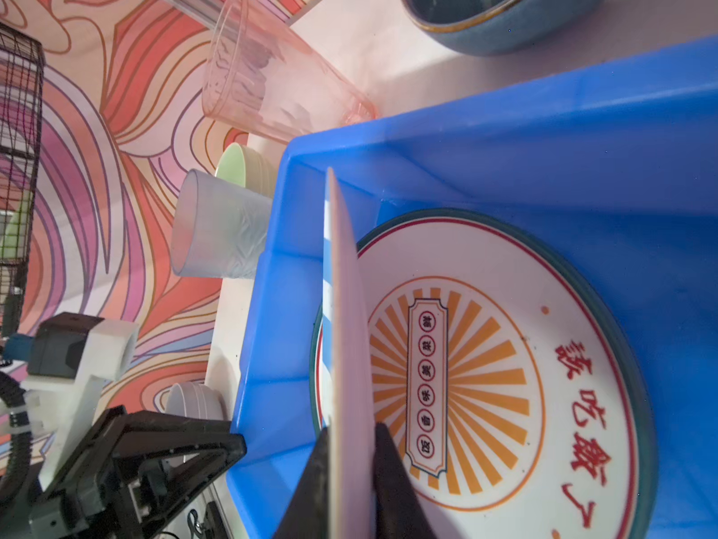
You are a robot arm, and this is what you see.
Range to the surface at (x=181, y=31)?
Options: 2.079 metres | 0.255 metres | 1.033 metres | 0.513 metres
0.513 metres

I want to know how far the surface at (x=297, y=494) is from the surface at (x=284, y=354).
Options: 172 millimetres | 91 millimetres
172 millimetres

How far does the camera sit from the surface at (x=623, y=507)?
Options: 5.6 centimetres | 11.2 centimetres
11.2 centimetres

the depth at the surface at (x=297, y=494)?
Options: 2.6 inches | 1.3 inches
2.6 inches

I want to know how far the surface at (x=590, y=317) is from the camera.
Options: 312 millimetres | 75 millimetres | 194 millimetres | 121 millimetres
121 millimetres

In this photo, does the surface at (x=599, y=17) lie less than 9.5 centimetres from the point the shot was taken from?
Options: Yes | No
No

